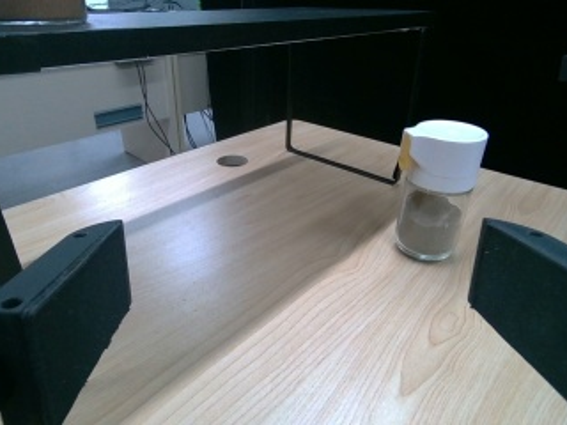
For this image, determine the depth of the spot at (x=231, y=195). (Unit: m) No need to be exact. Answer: About 0.64 m from the camera.
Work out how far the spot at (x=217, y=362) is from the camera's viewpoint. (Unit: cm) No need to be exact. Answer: About 34 cm from the camera.
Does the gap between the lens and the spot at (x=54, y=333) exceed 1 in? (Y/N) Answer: Y
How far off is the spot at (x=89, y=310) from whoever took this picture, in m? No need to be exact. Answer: Roughly 0.07 m.
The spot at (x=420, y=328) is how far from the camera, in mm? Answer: Roughly 384 mm from the viewpoint.
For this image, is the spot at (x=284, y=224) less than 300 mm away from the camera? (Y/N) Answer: N
